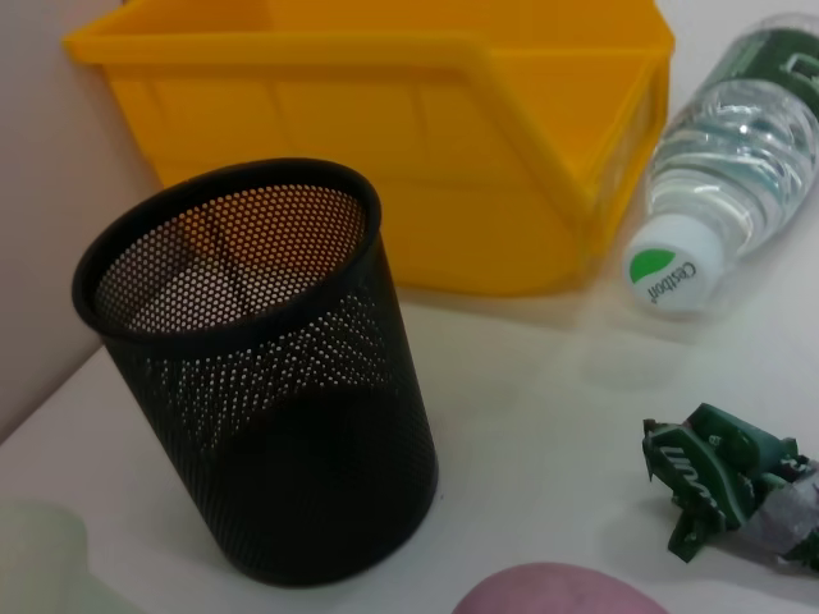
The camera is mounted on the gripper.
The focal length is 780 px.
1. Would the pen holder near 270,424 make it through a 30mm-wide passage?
No
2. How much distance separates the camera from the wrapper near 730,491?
The wrapper near 730,491 lies at roughly 21.1cm from the camera.
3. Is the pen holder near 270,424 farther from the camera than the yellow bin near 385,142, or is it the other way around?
Of the pen holder near 270,424 and the yellow bin near 385,142, the more distant from the viewpoint is the yellow bin.
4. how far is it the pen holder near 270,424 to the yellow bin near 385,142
As the crow flies, the pen holder near 270,424 to the yellow bin near 385,142 is 13.2cm.
